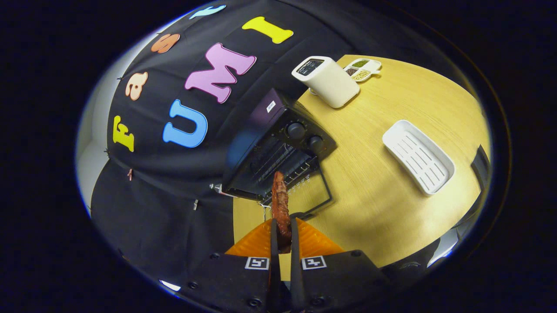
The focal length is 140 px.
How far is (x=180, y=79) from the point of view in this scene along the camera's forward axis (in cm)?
50.6

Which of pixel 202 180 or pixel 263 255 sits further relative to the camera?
pixel 202 180

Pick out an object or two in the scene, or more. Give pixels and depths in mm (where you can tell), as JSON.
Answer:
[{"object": "white ribbed tray", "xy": [419, 156]}, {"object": "black toaster oven", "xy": [278, 143]}, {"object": "wooden table", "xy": [383, 195], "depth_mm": 225}, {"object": "white pop-up toaster", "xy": [326, 80], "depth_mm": 296}]

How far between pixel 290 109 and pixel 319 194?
254 millimetres

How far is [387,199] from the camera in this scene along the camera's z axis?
213mm

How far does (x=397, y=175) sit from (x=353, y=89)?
0.287 meters

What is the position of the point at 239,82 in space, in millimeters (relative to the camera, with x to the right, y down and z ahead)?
(-235, -496, 627)

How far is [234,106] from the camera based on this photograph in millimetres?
718

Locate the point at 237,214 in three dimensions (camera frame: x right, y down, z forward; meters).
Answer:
(-0.265, 0.349, 0.752)

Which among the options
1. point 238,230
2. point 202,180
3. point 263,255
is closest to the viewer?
point 263,255

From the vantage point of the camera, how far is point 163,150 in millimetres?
754

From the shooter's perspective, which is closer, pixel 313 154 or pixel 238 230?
pixel 313 154

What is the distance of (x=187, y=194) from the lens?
0.859m

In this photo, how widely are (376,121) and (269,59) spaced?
2.144 feet

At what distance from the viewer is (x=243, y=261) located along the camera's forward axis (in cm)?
6.0

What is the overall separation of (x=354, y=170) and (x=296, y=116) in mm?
192

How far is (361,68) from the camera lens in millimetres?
356

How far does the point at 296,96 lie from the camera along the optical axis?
0.737 meters
